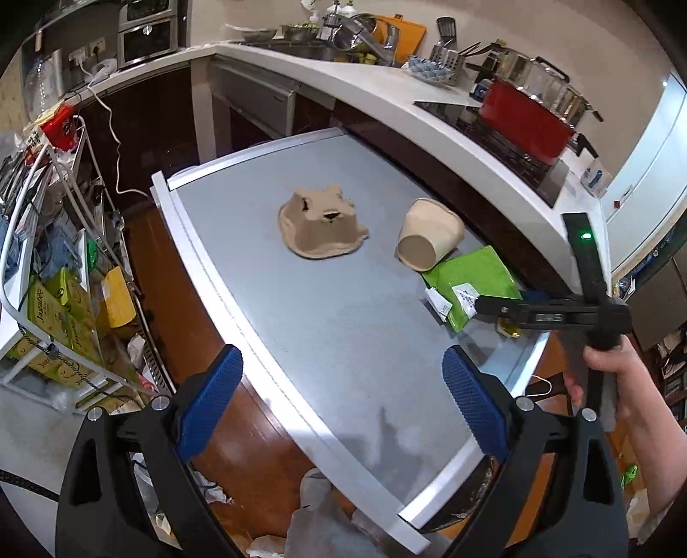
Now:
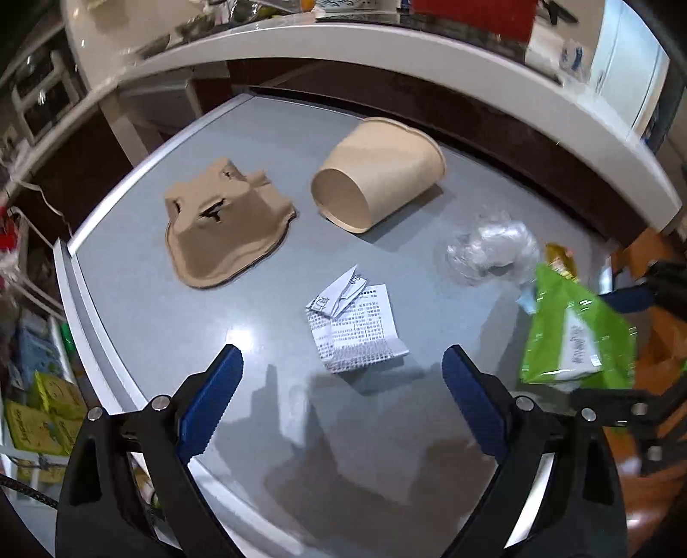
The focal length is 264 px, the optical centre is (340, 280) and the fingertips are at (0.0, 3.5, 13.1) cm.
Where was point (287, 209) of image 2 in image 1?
[364, 232]
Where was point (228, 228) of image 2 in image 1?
[333, 229]
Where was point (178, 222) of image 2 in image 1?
[307, 213]
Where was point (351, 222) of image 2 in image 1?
[417, 264]
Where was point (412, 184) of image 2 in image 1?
[448, 248]
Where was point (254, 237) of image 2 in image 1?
[344, 241]
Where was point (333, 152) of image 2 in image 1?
[408, 218]
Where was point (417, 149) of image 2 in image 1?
[453, 226]
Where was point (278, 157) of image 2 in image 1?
[358, 192]
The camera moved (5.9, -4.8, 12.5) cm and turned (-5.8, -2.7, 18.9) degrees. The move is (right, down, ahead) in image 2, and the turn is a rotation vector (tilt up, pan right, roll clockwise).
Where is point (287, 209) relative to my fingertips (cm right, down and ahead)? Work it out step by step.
In image 1: (364, 232)
Lens distortion: small
Corrected for the turn = (364, 232) rotated by (5.8, 2.7, -18.9) degrees = (355, 197)
Disparity in x = 355 - 287 = 68 px
Pixels from centre = 355 - 340 = 15 px
Depth = (focal length * move right - pixels from centre * move ahead) / disparity = (264 * 5.9 - 15 * 12.5) / 68 = (1557.6 - 187.5) / 68 = 1370.1 / 68 = 20.1 cm
Right of the camera: about -4.3 cm
Down from the camera: about -5.6 cm
Offset = (right, down, depth) - fingertips = (-4.3, -5.6, 20.1) - (0.0, 3.5, 13.1) = (-4.3, -9.1, 7.0) cm
If I closed now, would that point be between the fingertips? no
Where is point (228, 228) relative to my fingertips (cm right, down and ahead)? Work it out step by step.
In image 1: (333, 229)
Lens distortion: too large to triangulate
Depth: about 16.6 cm
Right of the camera: about -7.7 cm
Down from the camera: about -3.5 cm
Offset = (right, down, depth) - fingertips = (-7.7, -3.5, 16.6) - (0.0, 3.5, 13.1) = (-7.7, -7.0, 3.5) cm
If I closed now, would that point be between the fingertips? no
